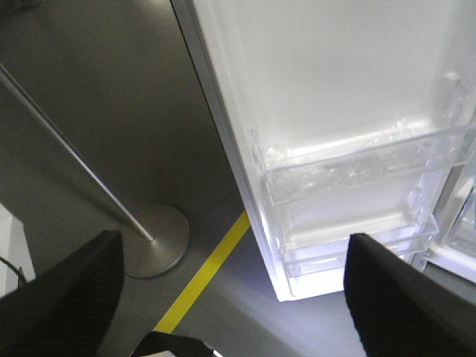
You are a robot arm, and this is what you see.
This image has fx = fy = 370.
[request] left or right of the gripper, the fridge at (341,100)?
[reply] The answer is right.
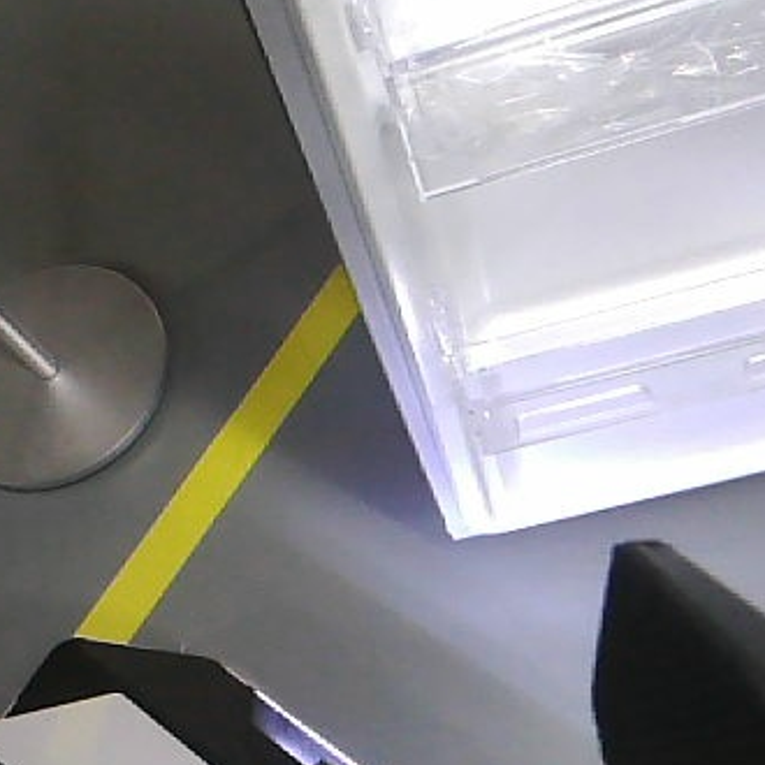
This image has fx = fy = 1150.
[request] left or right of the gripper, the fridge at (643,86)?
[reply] The answer is right.
